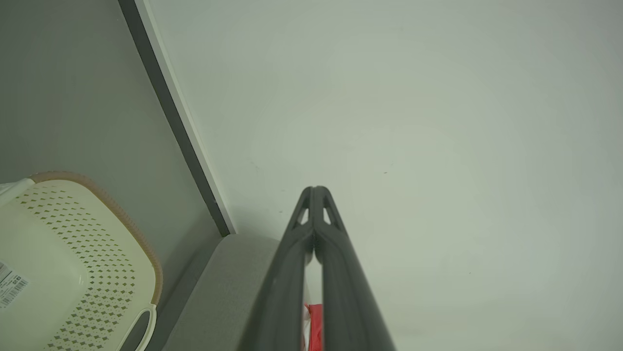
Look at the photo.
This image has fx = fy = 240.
Report the point-to-point distance between the cream perforated basket near (97, 243) and the surface at (191, 47). (in cm) Round it. 47 centimetres
What's the difference between how far the dark baseboard near (173, 122) is and how far the cream perforated basket near (97, 243) is from the camera? (in cm) Round it. 24 centimetres
is the light-grey sofa near (224, 292) further away than 30 centimetres from cam
(yes/no) yes
The surface at (253, 221) or the grey floor near (58, 87), which one's closer? the grey floor near (58, 87)
Need the farther of the surface at (327, 25) and the pale wall near (413, 122) from the camera. the pale wall near (413, 122)
Between the grey floor near (58, 87) and the pale wall near (413, 122), what's the distance? (in cm) Round it. 76 centimetres
Quick one: the surface at (450, 339) nearer the lens than the surface at (543, 69)? (yes/no) no
